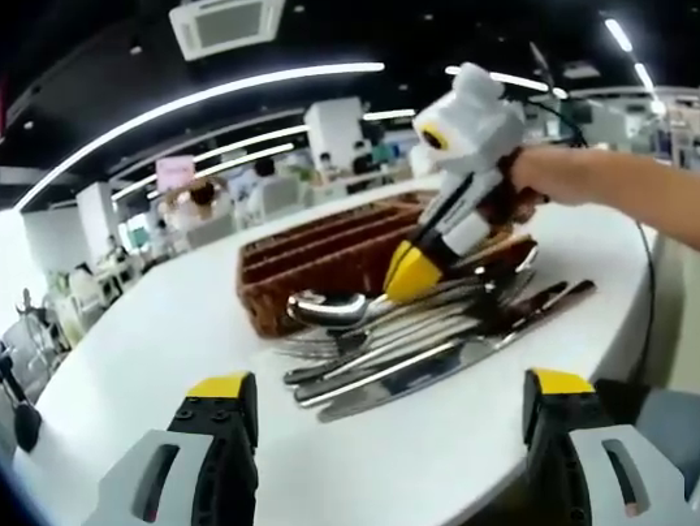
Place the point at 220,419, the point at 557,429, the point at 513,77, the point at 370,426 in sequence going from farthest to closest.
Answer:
the point at 513,77 > the point at 370,426 > the point at 220,419 > the point at 557,429

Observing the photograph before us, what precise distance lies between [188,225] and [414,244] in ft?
6.45

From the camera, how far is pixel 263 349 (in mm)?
217

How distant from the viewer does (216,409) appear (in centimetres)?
8.2

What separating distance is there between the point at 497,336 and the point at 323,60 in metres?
3.81

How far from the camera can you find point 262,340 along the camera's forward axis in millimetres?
232

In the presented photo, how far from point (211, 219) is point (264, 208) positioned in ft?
2.18

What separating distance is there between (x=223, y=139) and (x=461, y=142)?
194.18 inches

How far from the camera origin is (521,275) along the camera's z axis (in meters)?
0.21

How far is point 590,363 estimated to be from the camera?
0.326 feet

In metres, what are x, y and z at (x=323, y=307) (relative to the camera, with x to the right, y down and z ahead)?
(-0.020, 0.033, 0.203)

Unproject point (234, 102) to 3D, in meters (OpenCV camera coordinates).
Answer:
(-1.894, -2.507, 3.570)

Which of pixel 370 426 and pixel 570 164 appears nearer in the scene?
pixel 370 426

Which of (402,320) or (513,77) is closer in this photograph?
(402,320)

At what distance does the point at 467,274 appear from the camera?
0.792ft

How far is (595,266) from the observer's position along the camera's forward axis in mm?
173

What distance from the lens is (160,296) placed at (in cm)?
48.5

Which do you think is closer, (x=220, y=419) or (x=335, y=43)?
(x=220, y=419)

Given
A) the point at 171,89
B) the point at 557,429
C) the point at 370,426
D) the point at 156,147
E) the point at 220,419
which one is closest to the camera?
the point at 557,429

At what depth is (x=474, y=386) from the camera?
0.402 feet

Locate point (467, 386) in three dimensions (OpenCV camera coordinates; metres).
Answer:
(0.060, 0.065, 0.125)

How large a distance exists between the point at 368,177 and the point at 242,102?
2.54 m

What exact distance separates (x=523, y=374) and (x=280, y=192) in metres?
2.56
